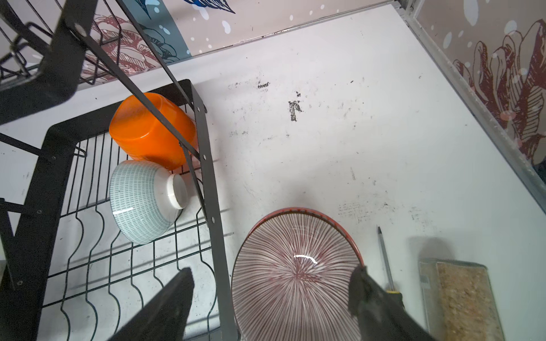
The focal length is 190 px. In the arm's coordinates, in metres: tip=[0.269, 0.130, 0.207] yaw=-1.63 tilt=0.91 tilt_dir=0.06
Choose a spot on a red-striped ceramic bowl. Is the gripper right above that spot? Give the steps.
Red-striped ceramic bowl: pixel (295, 266)
Going straight down, the gripper lands at: (286, 270)
Offset right in the picture ≈ 0.009 m
Offset up in the picture ≈ 0.003 m
Picture right, in the arm's axes = (cos(yaw), sin(yaw)) = (cos(-1.63), sin(-1.63)) = (-0.059, -0.998)
Picture up, in the arm's axes = (-sin(yaw), cos(yaw)) = (0.998, -0.059)
Move = offset right × picture right + offset up × picture up = 0.009 × (-0.059, -0.998) + 0.003 × (0.998, -0.059) = (0.002, -0.009) m
Target = tip + move = (0.269, 0.130) + (0.002, -0.009) = (0.271, 0.121) m
Length of the move = √(0.002² + (-0.009)²) = 0.009 m
Lined up (within 0.02 m)? 0.009 < 0.02, so yes
